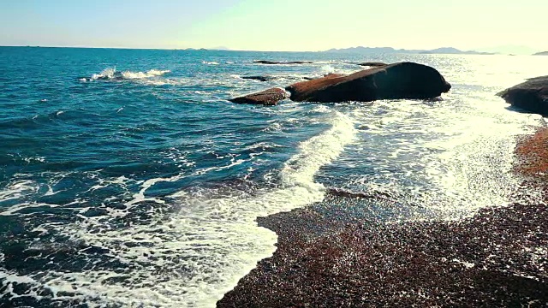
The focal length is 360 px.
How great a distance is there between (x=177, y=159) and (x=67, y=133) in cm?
1116

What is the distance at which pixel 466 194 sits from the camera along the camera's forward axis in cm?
1464

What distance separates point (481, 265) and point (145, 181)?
1371 centimetres

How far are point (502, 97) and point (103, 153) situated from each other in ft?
147

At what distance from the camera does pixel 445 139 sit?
963 inches

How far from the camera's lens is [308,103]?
136ft

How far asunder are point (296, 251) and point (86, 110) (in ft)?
103

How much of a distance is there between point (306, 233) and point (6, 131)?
24.4 metres

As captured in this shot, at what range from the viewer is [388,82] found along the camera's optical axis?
140 ft

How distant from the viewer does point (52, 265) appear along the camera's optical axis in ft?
32.9

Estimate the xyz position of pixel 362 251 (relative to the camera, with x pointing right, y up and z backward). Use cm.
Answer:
(258, -283, -1061)

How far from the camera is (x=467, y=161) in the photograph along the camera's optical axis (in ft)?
62.6

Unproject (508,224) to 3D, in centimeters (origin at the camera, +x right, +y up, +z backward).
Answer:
(773, -233, -1204)

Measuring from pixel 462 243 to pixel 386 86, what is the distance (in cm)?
3457

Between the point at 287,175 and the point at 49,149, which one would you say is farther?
the point at 49,149

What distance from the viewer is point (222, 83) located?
207 feet

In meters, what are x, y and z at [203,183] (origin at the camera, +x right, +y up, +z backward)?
(-3.19, -1.34, -16.50)

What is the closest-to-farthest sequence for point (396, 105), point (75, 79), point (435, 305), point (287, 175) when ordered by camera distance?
point (435, 305), point (287, 175), point (396, 105), point (75, 79)

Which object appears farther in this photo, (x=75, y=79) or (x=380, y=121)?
(x=75, y=79)

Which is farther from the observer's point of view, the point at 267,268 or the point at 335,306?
the point at 267,268

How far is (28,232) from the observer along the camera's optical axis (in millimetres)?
11922

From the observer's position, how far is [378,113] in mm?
34781

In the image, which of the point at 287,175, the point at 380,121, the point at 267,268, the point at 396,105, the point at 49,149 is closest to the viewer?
the point at 267,268
